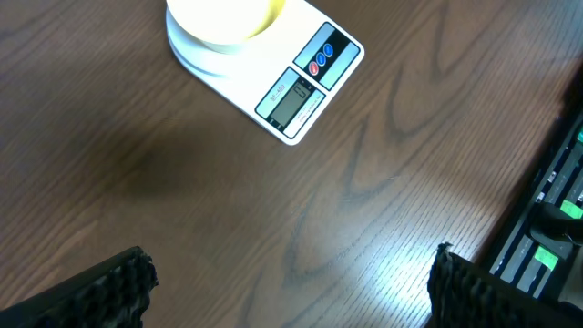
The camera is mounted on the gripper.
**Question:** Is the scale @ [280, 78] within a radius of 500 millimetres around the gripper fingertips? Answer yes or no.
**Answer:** yes

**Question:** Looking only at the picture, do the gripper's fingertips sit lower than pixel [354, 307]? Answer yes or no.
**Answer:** no

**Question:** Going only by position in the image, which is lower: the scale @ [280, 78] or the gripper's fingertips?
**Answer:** the gripper's fingertips

